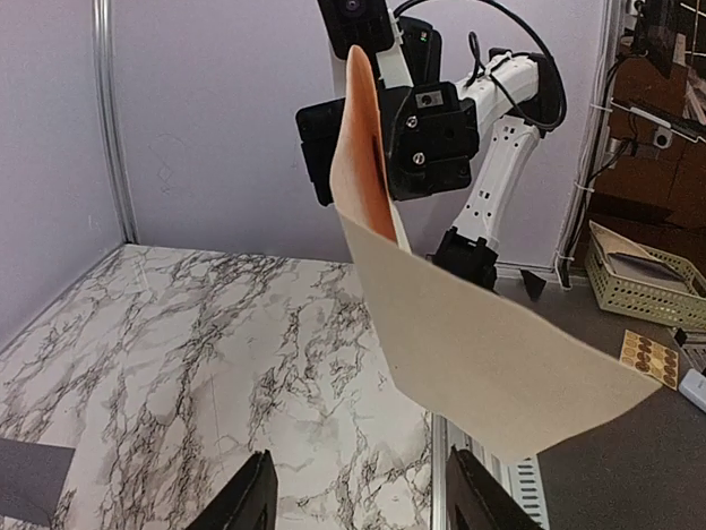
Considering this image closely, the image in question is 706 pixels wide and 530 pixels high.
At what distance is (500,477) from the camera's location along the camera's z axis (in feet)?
1.159

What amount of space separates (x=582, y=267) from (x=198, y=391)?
0.791 m

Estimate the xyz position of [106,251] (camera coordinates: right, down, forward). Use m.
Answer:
(-0.584, -0.033, 0.779)

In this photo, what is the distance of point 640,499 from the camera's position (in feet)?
0.972

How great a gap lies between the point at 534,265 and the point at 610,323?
0.212 metres

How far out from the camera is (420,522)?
31.0 centimetres

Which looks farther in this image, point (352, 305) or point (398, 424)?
point (352, 305)

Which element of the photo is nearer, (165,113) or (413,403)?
(413,403)

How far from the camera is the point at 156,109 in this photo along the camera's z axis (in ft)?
2.340

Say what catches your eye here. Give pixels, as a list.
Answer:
- sheet (487,356)

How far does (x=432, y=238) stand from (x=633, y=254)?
1.480 ft

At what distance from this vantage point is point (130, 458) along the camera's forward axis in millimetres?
349

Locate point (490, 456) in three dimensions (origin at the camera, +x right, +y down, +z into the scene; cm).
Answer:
(15.5, 21.7, 37.6)

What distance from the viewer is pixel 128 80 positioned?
0.686 meters

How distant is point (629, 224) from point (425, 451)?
6.618 feet

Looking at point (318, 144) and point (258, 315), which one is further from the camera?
point (258, 315)

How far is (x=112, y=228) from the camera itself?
802 millimetres

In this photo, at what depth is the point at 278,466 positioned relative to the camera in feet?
1.202
